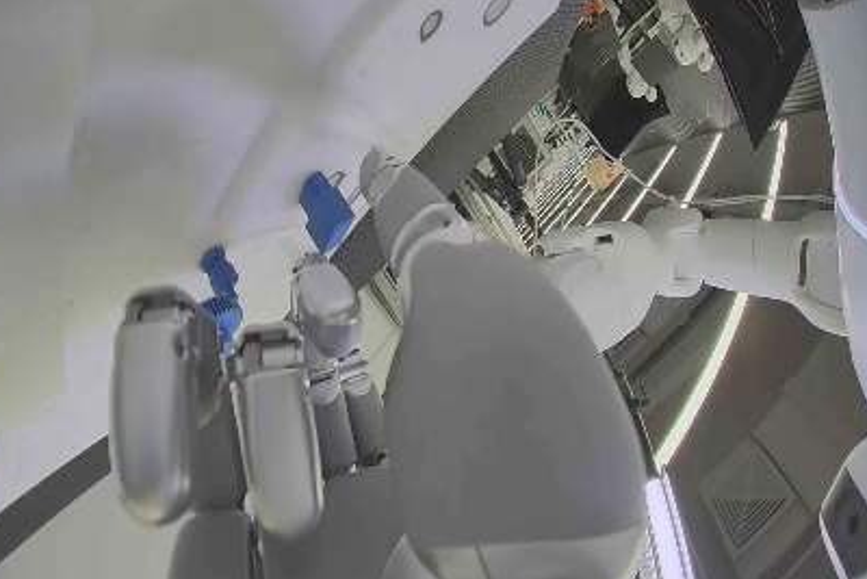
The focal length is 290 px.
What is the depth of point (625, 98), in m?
2.523
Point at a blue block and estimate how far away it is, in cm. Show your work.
Position in the image: (328, 224)
Opposite edges: (306, 222), (344, 199)
Apparent size = sqrt((344 - 306)**2 + (222 - 199)**2) = 44 px
True size ~ 2.1 cm
Depth = focal length * true size / apparent size = 290 * 2.1 / 44 = 13.8 cm
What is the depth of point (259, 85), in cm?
7.5
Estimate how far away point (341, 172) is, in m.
0.161
